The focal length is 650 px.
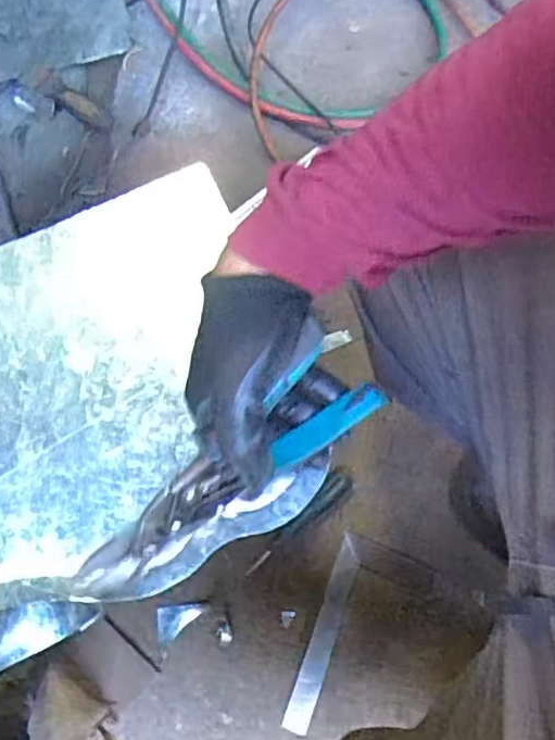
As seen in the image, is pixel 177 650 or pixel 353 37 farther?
pixel 353 37

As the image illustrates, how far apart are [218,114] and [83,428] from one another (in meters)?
0.609

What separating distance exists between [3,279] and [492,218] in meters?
0.379

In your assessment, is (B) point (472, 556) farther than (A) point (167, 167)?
No

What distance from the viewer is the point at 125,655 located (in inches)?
27.92

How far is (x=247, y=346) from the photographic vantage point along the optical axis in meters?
0.355

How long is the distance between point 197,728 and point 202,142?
0.749 m

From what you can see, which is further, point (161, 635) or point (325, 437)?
point (161, 635)

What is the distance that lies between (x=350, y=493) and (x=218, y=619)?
0.663 feet

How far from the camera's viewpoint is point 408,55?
0.993 metres

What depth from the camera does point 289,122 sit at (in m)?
0.916

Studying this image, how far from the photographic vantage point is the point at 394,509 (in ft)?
2.559

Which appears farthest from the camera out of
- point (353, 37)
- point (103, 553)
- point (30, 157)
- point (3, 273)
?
point (353, 37)

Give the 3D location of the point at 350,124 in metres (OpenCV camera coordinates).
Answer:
(0.103, -0.349, 0.900)

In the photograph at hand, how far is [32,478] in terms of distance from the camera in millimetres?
480

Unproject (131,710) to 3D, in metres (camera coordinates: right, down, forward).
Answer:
(-0.154, 0.356, 0.703)

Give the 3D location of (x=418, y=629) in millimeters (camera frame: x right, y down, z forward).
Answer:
(158, 290, 752)

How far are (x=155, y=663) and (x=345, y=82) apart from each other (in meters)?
0.832

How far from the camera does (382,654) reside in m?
0.744

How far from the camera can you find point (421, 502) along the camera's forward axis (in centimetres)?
78.7

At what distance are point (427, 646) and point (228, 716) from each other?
9.04 inches

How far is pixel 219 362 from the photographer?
0.358 m

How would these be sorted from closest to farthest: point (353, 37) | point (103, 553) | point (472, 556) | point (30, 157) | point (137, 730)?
point (103, 553) < point (137, 730) < point (472, 556) < point (30, 157) < point (353, 37)
